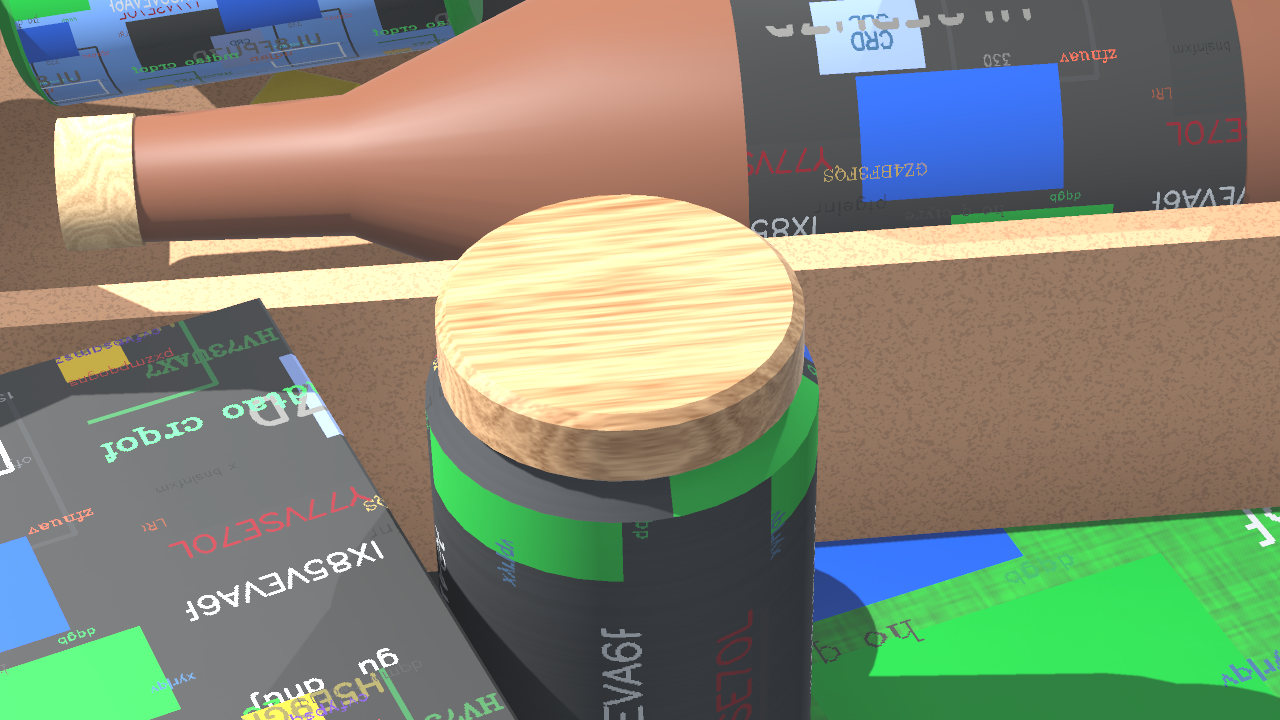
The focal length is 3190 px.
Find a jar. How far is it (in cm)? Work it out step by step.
Location: (628, 464)
Endpoints: (429, 457), (816, 457)
Size in pixels = 816 - 429 = 387 px
True size ≈ 6.7 cm
Distance = focal length * true size / size in pixels = 3190 * 6.7 / 387 = 55.2 cm
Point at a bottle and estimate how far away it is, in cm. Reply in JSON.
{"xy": [720, 124], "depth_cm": 69.0}
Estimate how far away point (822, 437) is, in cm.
66.5
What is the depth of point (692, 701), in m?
0.562
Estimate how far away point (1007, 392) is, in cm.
66.2
